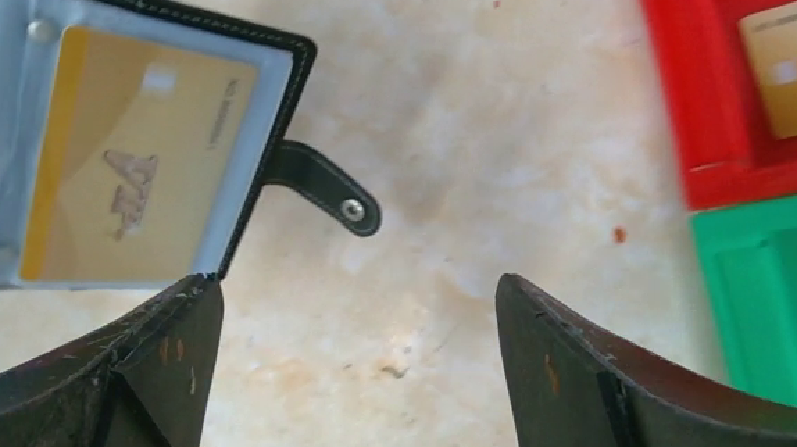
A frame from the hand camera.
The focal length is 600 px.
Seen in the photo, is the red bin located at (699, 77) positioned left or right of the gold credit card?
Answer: right
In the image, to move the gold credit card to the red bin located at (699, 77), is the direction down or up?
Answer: up
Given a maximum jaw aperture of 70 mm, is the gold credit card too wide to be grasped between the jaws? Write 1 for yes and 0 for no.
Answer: 0
